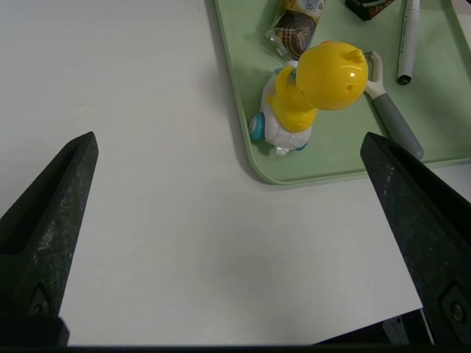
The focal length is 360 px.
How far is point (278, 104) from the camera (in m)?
0.317
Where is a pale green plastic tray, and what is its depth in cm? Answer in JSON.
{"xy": [443, 104], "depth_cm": 46.0}
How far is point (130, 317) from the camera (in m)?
0.271
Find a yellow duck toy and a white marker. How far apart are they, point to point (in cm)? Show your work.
Yellow duck toy: pixel (319, 83), depth ≈ 26.4 cm
White marker: pixel (411, 14), depth ≈ 47.0 cm
Difference across the image ≈ 23.7 cm
Depth difference = 47.0 - 26.4 = 20.6 cm
Straight-line distance = sqrt(difference across the image^2 + depth difference^2) = sqrt(23.7^2 + 20.6^2) = 31.4 cm
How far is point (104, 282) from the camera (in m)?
0.272
